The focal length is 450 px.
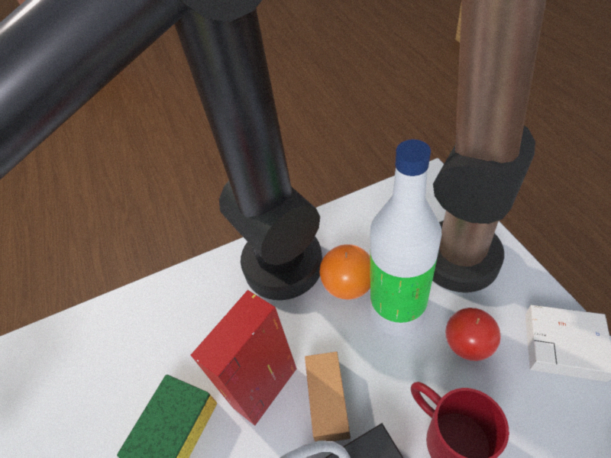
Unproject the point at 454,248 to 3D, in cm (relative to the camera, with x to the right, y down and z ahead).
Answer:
(20.1, 2.6, 60.0)

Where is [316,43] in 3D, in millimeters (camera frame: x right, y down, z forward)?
(65, -1097, 2625)

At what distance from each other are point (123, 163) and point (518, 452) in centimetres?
206.6

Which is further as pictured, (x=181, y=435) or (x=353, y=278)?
(x=353, y=278)

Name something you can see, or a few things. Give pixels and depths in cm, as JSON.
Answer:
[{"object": "box", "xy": [247, 356], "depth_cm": 45.5}, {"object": "bottle", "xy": [404, 246], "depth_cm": 45.5}]

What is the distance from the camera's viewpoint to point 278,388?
567 mm

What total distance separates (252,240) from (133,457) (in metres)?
0.285

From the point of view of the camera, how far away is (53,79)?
30.9 cm

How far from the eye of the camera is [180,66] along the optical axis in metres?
2.642

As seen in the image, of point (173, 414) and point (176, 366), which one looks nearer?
point (173, 414)

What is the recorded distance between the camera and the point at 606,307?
1427 mm

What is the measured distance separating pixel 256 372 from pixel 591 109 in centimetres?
214.0

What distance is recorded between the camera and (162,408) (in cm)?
54.2

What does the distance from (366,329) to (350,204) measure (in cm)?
23.1

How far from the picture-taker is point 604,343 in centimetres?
54.0

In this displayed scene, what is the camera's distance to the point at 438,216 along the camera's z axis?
0.725m

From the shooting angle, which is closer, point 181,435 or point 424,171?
point 424,171

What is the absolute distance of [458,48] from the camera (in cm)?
242.2
